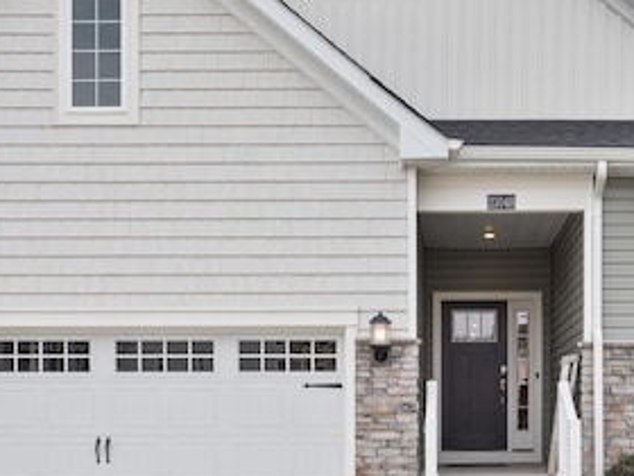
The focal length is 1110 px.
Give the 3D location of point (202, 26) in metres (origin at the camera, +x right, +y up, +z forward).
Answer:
(-1.03, 1.93, 10.41)

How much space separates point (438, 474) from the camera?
10939 millimetres

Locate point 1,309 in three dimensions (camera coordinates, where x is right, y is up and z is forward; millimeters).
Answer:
(-2865, -662, 10494)

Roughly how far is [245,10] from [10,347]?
3.85 meters

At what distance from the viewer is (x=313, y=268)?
33.5 feet

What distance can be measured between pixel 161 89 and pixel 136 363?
2.56m

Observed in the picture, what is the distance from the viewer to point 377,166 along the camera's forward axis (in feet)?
33.4

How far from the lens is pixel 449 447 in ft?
45.4

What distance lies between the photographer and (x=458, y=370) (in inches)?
549

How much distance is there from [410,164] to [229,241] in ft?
5.93

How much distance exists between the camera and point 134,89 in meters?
10.4

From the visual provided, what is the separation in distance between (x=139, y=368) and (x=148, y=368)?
8cm

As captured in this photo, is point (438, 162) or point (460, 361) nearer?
point (438, 162)

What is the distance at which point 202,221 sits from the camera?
34.0ft

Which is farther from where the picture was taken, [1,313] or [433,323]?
[433,323]

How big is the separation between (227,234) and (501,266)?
15.6 feet

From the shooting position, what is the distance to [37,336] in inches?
420

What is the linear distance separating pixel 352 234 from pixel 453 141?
1.26 m

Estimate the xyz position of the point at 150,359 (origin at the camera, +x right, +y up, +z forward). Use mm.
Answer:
(-1551, -1146, 10617)

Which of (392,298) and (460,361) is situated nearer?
(392,298)

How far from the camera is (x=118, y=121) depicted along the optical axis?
1045 centimetres
